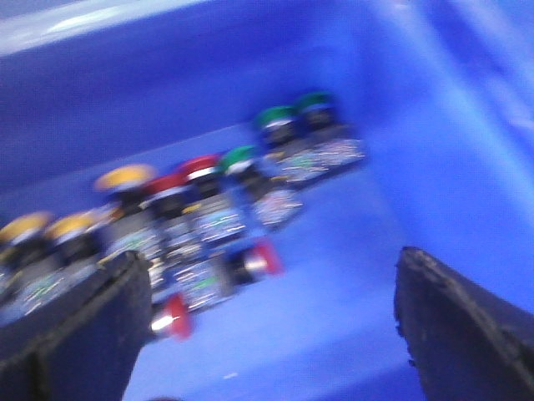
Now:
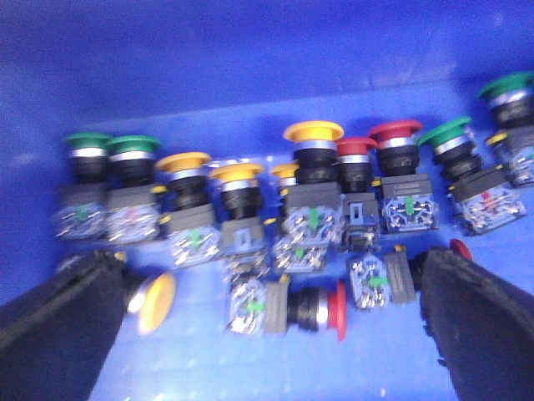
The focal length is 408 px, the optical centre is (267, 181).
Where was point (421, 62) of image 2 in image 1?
[204, 112]
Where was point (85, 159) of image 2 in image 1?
out of view
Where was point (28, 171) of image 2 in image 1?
out of view
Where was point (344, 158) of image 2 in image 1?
[157, 194]
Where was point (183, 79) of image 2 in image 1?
[8, 160]
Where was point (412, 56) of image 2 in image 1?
[193, 109]
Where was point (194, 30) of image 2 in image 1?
[0, 119]
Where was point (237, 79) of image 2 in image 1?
[57, 151]
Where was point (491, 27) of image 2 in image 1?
[236, 80]
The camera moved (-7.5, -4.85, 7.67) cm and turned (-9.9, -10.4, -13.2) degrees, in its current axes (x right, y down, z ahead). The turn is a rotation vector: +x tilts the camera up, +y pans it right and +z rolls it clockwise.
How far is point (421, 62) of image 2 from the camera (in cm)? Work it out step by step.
In image 1: (204, 112)
Lens distortion: small
Corrected for the turn = (204, 112) rotated by (9.9, 10.4, 13.2) degrees = (303, 33)
Parallax in x = 303 - 421 = -118 px
Pixels from centre = 303 - 267 = 36 px
Depth = (focal length * move right - pixels from centre * move ahead) / parallax = (408 * (-7.5) - 36 * 7.67) / (-118) = (-3060 - 276.12) / (-118) = -3336.12 / (-118) = 28.3 cm
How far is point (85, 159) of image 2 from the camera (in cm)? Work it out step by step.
In image 1: out of view, so can't triangulate
Estimated depth ~ 29.6 cm
